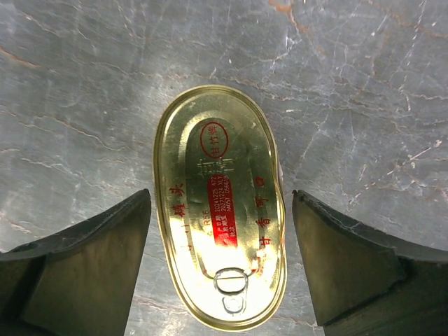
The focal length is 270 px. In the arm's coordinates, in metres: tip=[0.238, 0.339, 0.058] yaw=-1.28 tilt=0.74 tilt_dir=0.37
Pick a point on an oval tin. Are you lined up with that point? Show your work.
Oval tin: pixel (220, 192)
Going straight down, the gripper lands at: (220, 199)
Offset right in the picture ≈ 0.000 m
Offset up in the picture ≈ 0.005 m
Picture right, in the arm's axes = (cos(yaw), sin(yaw)) = (cos(-1.28), sin(-1.28)) = (0.287, -0.958)
Picture up, in the arm's axes = (-sin(yaw), cos(yaw)) = (0.958, 0.287)
Move = offset right × picture right + offset up × picture up = 0.000 × (0.287, -0.958) + 0.005 × (0.958, 0.287) = (0.005, 0.001) m
Target = tip + move = (0.238, 0.339) + (0.005, 0.001) = (0.243, 0.340) m
Length of the move = √(0.005² + 0.001²) = 0.005 m
Lined up (within 0.02 m)? 0.005 < 0.02, so yes
